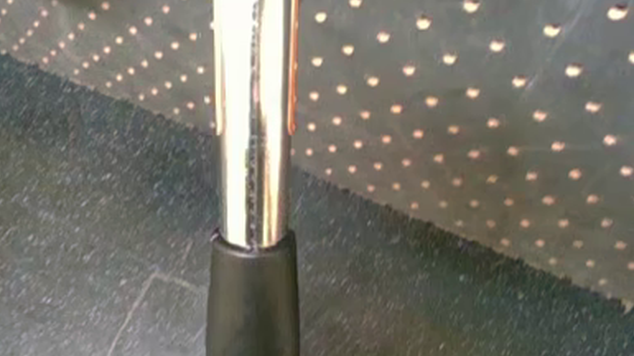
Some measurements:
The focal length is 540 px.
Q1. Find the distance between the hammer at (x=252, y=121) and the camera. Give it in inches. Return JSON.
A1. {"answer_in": 2.7}

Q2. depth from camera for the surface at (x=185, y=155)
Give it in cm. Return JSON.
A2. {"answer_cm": 33.7}

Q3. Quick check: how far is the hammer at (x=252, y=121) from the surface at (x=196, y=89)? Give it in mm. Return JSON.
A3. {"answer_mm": 248}

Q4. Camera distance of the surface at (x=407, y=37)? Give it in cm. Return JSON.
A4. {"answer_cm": 20.9}

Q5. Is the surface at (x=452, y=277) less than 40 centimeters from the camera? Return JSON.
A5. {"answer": true}

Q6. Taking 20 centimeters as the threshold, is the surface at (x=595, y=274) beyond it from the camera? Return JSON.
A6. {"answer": true}

